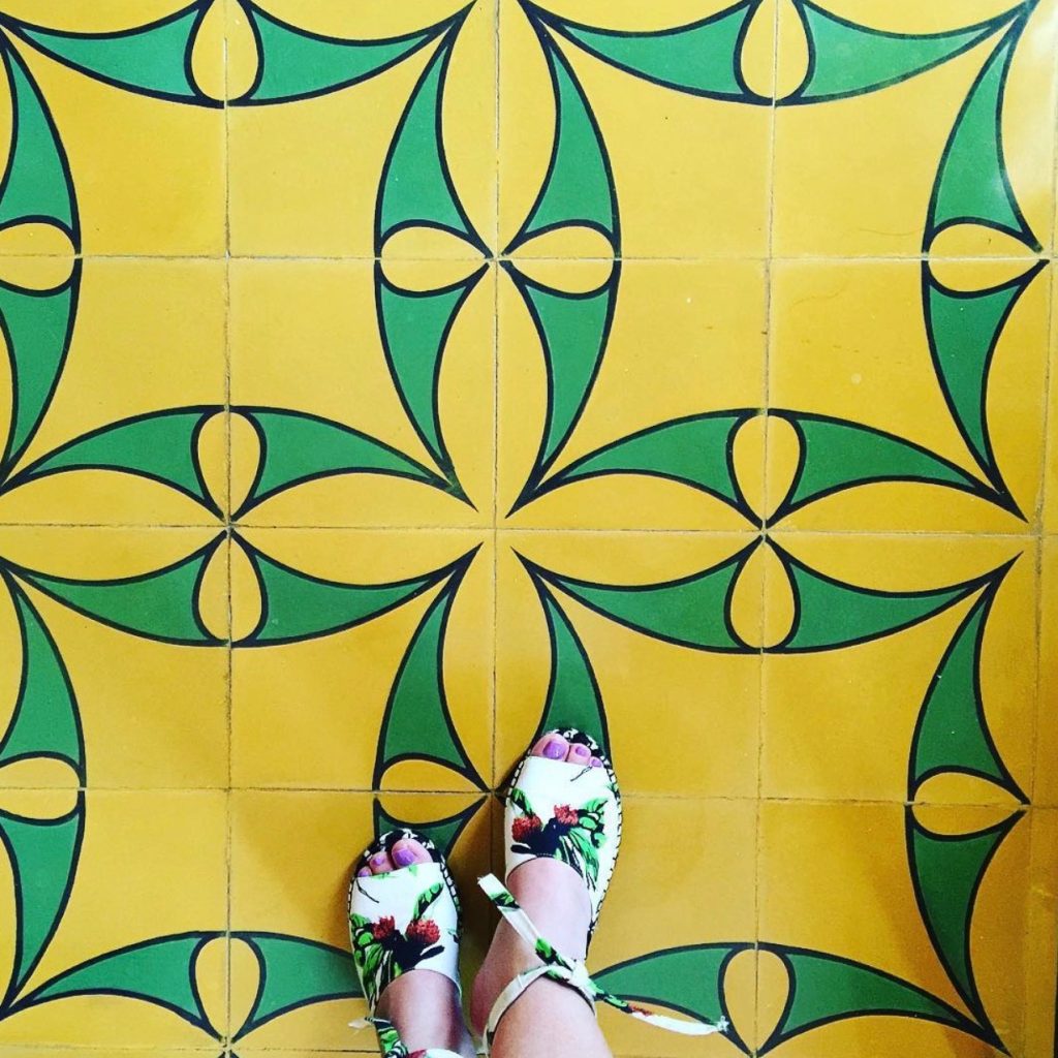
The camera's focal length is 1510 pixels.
width across the floral print sandal at 580,843:
9.9 cm
3D distance between the floral print sandal at 580,843 and the sandal ankle strap at 567,973:
9.4 cm
